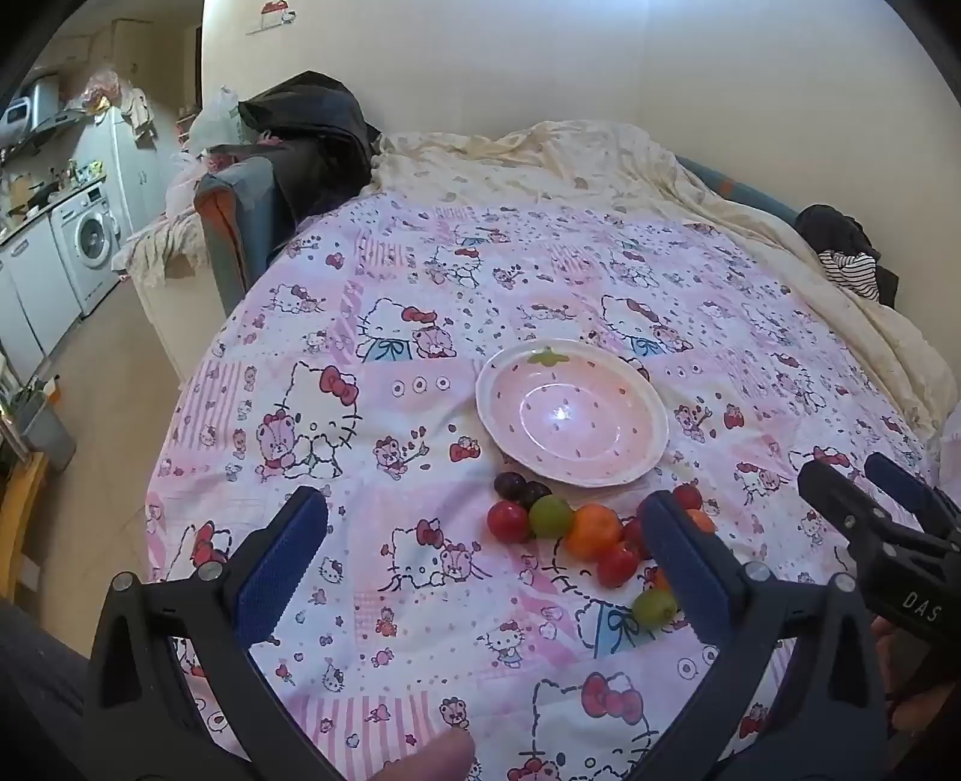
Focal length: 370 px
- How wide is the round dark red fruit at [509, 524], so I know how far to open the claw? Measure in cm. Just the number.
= 2.5
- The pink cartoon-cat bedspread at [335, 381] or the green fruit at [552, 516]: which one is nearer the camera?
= green fruit
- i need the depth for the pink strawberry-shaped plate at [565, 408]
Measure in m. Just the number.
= 0.332
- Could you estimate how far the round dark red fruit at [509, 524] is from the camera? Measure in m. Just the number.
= 0.209
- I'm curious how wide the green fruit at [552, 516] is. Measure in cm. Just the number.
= 2.7
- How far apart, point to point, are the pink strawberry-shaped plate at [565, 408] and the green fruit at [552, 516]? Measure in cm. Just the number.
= 14.1
